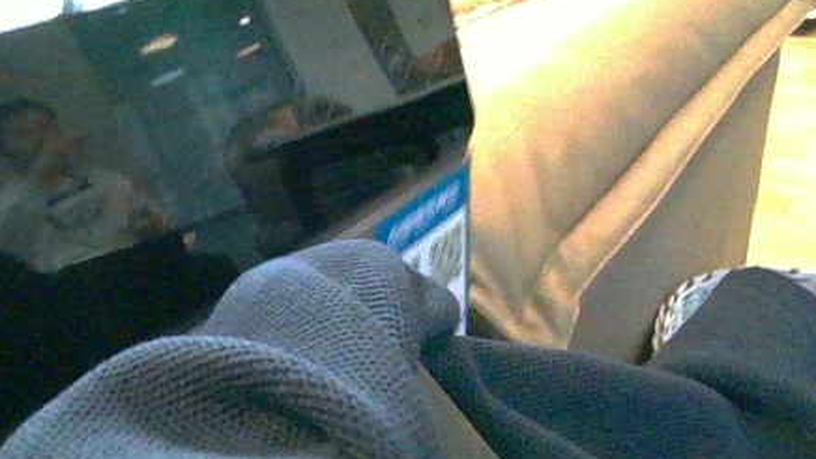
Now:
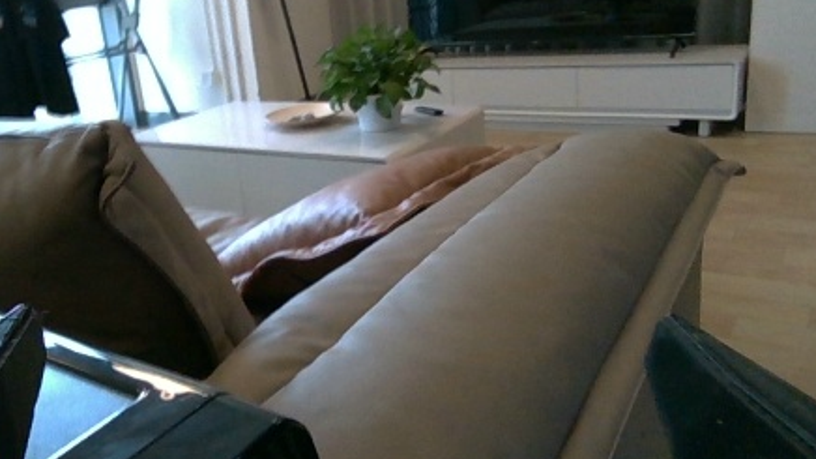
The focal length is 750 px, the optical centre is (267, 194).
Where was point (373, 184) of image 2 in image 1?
hidden
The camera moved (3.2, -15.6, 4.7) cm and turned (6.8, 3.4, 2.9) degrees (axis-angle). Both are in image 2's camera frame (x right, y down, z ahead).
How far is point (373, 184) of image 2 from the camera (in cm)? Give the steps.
Match in image 1: hidden, so can't triangulate
Depth by eye ≈ 112.2 cm
